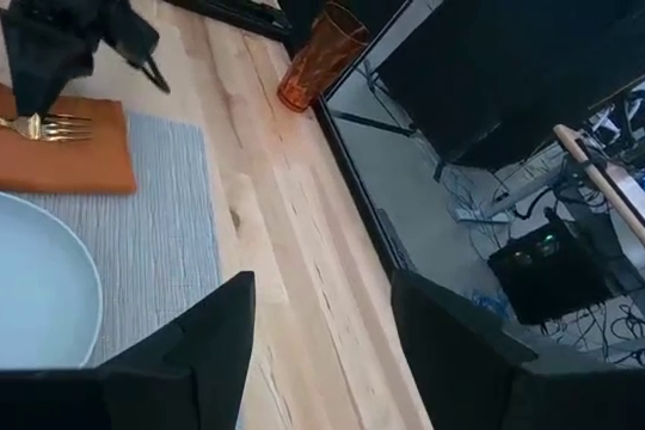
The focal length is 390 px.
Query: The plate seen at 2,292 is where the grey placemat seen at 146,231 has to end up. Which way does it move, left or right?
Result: Left.
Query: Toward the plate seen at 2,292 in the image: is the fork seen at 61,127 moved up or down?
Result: Down.
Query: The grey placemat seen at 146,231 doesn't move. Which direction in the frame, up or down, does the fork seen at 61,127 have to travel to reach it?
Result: Down.
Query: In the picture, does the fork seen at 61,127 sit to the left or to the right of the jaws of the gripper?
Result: Left.
